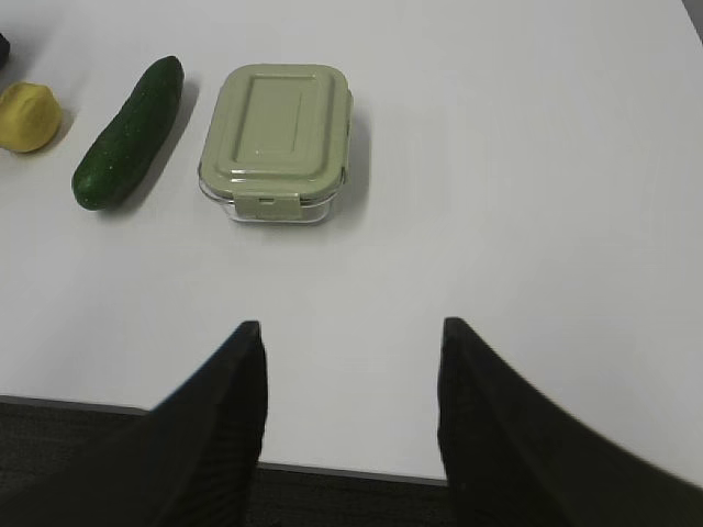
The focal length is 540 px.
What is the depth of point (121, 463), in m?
0.07
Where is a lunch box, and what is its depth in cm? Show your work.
Position in the image: (278, 137)
Endpoints: (205, 138), (349, 148)
Apparent size = √((349 − 205)² + (148 − 138)²) = 144 px
Actual size ≈ 10.6 cm
Depth = focal length × actual size / apparent size = 540 × 10.6 / 144 = 39.8 cm
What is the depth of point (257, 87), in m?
0.42
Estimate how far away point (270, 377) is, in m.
0.35
